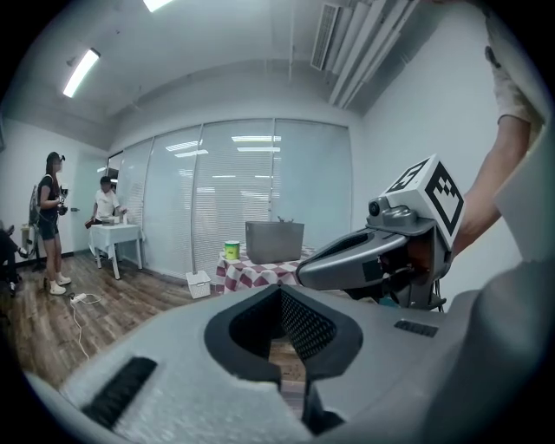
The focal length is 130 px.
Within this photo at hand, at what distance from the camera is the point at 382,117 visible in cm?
112.9

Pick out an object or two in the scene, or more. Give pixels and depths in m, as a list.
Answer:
- grey basket (273, 242): 0.759 m

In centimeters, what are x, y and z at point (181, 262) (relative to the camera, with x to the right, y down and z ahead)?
(-143.7, 62.5, 165.4)

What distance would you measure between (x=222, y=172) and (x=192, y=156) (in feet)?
1.915

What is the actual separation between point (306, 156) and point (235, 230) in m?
1.340

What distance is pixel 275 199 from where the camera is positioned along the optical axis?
162.4 centimetres

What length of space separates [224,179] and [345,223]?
171.1 centimetres

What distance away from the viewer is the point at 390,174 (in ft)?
3.872

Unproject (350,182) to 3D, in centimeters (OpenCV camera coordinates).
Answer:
(98.6, -51.6, 159.5)

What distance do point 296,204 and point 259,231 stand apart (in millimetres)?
985

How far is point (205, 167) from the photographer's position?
1.617 m

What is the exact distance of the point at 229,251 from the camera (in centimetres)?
76.7

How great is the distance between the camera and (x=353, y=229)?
5.262ft

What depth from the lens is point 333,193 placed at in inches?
63.28

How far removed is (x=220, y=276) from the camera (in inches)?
30.59
